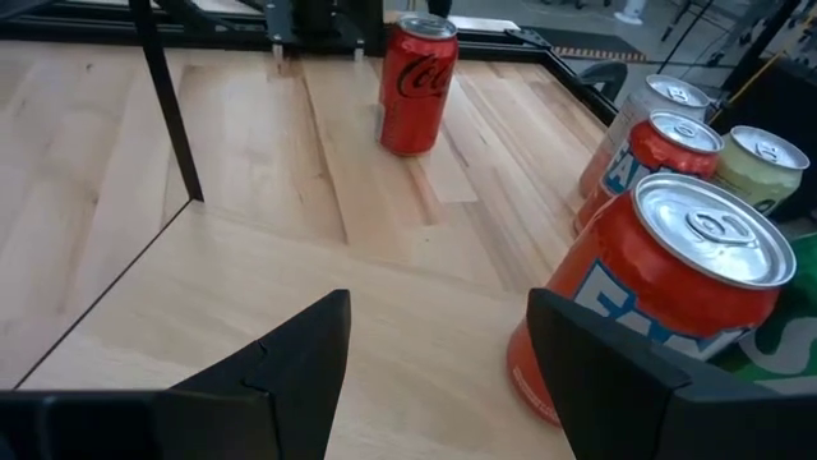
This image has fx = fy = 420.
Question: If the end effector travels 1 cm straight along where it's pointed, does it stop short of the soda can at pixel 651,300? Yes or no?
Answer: yes

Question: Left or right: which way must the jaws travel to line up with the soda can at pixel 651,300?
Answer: right

